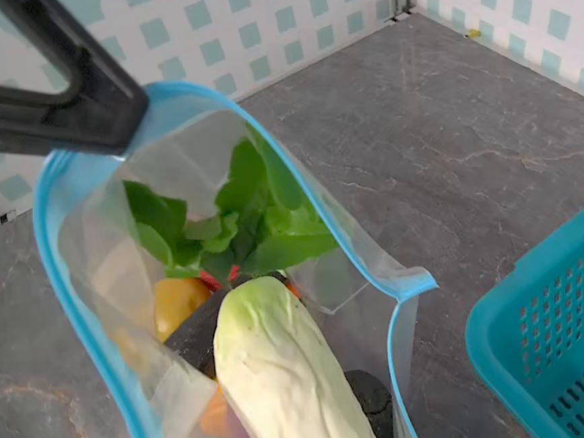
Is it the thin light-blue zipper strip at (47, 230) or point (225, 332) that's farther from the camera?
Point (225, 332)
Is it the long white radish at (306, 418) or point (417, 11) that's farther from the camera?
Point (417, 11)
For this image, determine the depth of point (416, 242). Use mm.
417 millimeters
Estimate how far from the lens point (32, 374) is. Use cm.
44.2 centimeters
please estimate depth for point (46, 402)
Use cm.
41.9 centimeters
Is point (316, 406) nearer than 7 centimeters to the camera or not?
No
